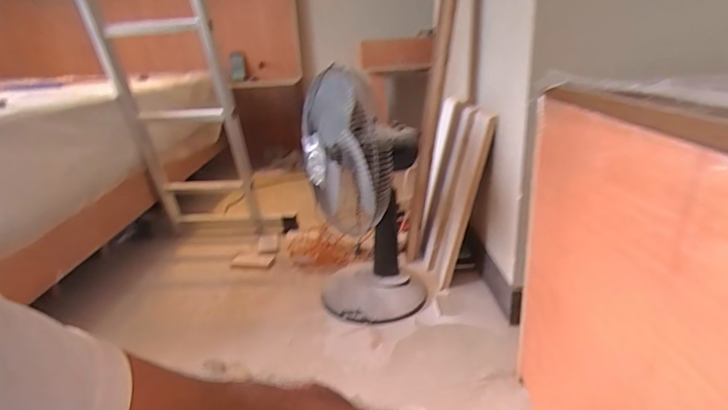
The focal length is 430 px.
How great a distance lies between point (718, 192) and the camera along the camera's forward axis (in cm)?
33.3

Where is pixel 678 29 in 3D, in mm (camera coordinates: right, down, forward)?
(858, -480, 1187)

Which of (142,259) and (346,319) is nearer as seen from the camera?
(346,319)

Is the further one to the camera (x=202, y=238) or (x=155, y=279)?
(x=202, y=238)

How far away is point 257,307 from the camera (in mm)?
1258

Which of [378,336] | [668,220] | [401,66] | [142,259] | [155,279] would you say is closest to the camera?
[668,220]

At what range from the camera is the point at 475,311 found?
1.129 meters

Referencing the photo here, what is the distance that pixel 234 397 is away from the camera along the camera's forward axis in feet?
0.993

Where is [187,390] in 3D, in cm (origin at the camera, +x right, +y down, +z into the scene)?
(-11.9, 12.5, 29.4)

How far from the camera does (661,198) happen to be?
1.303 feet

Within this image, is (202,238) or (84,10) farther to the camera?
(202,238)

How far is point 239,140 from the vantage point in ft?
4.978

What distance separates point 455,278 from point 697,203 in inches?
38.81

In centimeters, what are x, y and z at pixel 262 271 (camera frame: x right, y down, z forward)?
(-32.6, 21.5, 140.0)

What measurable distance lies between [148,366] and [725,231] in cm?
42.5

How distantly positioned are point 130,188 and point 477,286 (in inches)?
44.49

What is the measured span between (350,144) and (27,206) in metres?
0.778

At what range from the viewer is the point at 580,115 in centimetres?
57.7

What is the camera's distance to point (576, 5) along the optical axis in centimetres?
114.2

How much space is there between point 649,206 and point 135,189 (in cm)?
146.7

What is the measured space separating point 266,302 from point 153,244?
0.641 m

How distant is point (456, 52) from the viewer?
4.435ft

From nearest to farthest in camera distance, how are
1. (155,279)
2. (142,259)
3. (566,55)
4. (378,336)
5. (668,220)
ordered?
(668,220) < (378,336) < (566,55) < (155,279) < (142,259)
